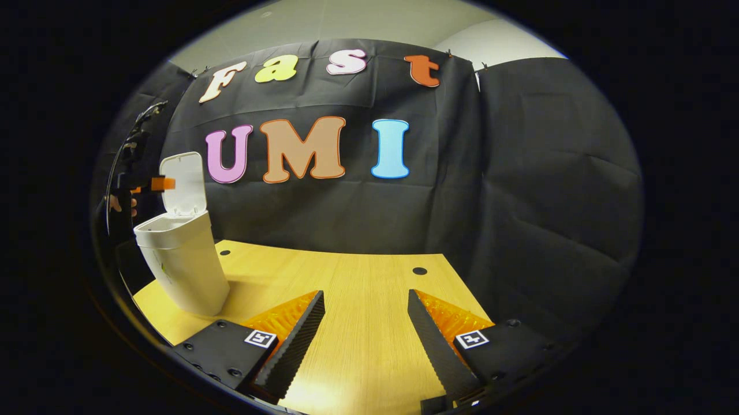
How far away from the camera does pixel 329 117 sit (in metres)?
0.667

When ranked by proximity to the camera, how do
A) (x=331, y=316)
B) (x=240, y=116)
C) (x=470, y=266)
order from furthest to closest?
(x=470, y=266) → (x=240, y=116) → (x=331, y=316)

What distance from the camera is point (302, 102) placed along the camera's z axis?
25.22 inches

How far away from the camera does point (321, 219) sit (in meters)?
0.813

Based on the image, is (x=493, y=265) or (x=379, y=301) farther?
(x=493, y=265)

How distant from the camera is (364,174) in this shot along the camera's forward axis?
2.465 ft

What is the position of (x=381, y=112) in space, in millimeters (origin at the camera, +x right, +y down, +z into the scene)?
(78, -540, 665)

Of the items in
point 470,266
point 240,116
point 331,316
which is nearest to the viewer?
point 331,316

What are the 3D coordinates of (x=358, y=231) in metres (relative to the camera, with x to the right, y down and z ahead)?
(-0.017, 0.031, 0.831)

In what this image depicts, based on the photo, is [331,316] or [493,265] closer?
[331,316]

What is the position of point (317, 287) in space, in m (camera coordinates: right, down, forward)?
(-0.136, 0.211, 0.529)

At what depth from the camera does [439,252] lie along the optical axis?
0.872m

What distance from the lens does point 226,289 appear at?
42.3 cm

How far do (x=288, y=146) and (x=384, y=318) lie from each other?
31.38 inches

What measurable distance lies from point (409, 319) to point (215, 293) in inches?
20.04

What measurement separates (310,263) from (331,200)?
30.5cm

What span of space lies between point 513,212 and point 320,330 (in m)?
0.831

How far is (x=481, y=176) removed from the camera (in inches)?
29.53

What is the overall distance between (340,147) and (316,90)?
35.1 cm

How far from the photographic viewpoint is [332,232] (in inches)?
32.76

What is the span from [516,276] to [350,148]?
0.941 meters

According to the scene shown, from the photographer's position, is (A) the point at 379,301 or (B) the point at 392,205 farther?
(B) the point at 392,205

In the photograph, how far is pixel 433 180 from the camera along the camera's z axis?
756mm
